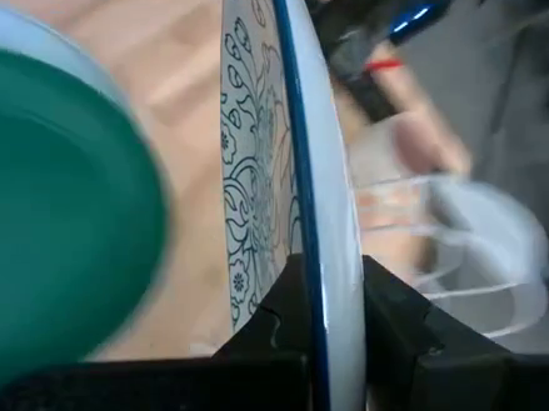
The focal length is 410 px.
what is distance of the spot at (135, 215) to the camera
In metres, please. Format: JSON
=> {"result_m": 0.372}
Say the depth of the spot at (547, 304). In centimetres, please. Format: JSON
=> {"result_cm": 290.6}
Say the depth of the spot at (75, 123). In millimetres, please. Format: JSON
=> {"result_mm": 363}
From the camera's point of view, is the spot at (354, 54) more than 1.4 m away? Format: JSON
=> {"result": false}
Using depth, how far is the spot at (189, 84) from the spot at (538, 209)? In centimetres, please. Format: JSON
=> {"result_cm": 359.0}
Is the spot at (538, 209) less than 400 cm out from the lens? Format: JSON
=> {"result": true}
